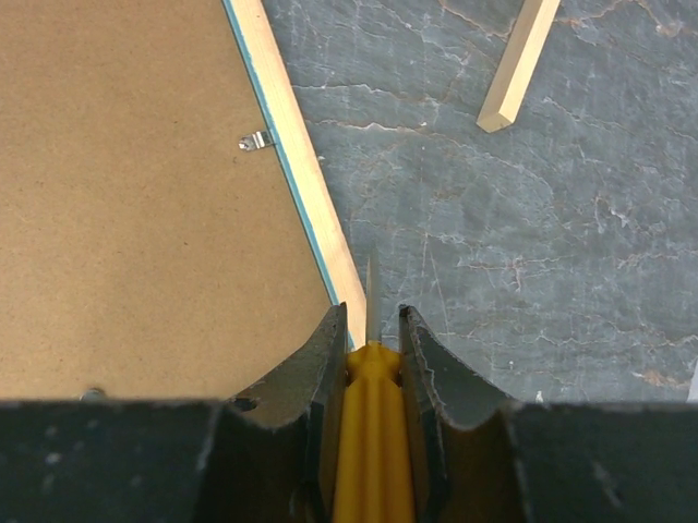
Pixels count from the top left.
| the surface at <621, 209> depth from viewpoint (centimetres) | 34 |
| range to the surface at <663, 183> (centimetres) | 35 |
| larger camera distance the surface at <682, 233> or the surface at <123, 100> | surface at <682, 233> |
| depth of the surface at <96, 341> (centimetres) | 21 |
| farther item, the surface at <347, 493> vs the surface at <353, 238> | surface at <353, 238> |
| Euclidean distance the surface at <663, 183> to the surface at <96, 341> (centimetres) | 40 |
| est. distance the surface at <621, 209> to the surface at <347, 493> (centimetres) | 33 |
